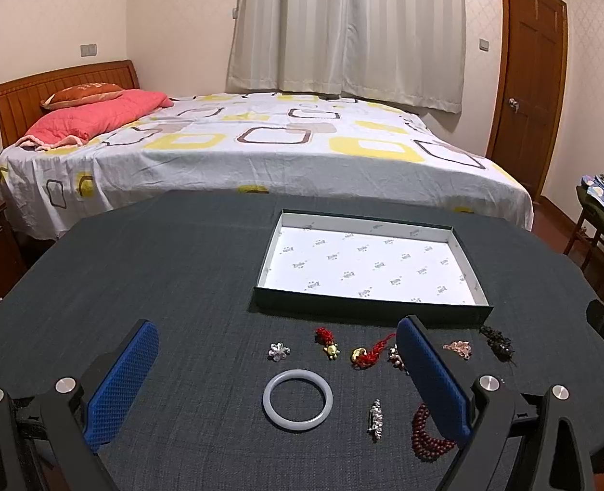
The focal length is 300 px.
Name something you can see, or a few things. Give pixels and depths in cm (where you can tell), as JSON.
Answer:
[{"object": "silver clip", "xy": [375, 419], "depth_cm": 24.5}, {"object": "white bangle", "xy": [298, 400]}]

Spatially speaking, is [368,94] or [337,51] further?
[368,94]

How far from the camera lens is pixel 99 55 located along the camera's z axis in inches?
53.34

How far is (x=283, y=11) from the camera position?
148.7 cm

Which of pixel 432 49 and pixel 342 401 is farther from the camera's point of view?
pixel 432 49

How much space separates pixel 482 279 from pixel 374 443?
34.6cm

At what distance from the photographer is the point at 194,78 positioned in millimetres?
1814

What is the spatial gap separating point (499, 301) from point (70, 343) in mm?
627

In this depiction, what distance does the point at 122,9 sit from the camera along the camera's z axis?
1386 millimetres

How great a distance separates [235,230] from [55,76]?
1.597 metres

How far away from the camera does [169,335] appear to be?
1.045 ft

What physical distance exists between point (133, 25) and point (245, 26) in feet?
3.129

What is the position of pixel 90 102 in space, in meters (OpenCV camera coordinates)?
(-1.000, -0.688, 1.019)

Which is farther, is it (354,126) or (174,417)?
(354,126)

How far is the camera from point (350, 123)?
1.068 meters

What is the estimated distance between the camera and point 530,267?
0.476 m

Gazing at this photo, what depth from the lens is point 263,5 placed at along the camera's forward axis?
1.461 meters

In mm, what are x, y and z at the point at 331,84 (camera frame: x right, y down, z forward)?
(216, -1063, 1743)
